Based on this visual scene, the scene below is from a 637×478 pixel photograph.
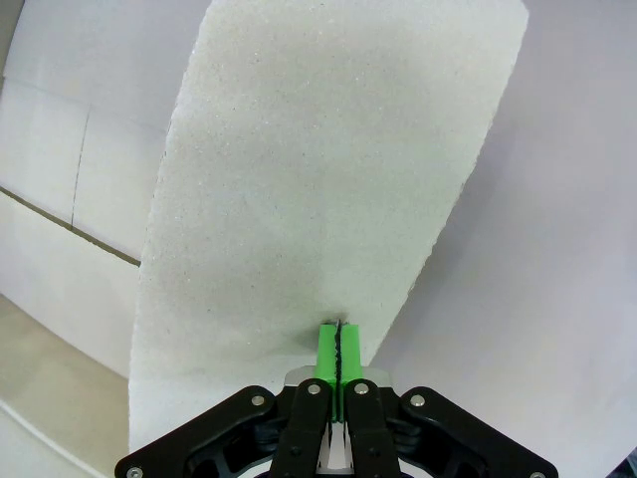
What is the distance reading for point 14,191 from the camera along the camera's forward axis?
226 millimetres

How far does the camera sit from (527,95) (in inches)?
6.55

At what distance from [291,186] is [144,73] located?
0.496 feet

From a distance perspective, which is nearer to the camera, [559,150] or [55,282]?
[559,150]

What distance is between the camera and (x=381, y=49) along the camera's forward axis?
100 mm

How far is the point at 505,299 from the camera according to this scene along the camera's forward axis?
0.208m

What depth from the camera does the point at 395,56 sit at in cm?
10.2

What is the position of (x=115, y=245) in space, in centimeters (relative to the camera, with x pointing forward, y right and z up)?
(22.7, -14.4, 0.1)

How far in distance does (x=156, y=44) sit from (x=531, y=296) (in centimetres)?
28.4

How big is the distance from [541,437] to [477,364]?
12.5 cm

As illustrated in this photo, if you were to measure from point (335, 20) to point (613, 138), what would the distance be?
19.3 cm

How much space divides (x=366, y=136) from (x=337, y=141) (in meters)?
0.010

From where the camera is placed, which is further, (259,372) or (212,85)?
(259,372)

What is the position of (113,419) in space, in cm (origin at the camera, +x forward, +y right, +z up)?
(23.2, -16.4, -13.8)

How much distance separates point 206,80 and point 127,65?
0.458ft

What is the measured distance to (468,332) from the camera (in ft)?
0.714

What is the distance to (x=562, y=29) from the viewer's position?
0.486ft

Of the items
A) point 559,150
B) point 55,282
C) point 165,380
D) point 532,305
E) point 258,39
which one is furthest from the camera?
point 55,282

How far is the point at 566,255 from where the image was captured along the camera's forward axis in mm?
193

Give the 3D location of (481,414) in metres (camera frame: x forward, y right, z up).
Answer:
(0.240, 0.126, -0.131)

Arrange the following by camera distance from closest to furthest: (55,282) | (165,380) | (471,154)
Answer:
(471,154)
(165,380)
(55,282)

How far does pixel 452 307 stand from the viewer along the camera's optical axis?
0.699ft
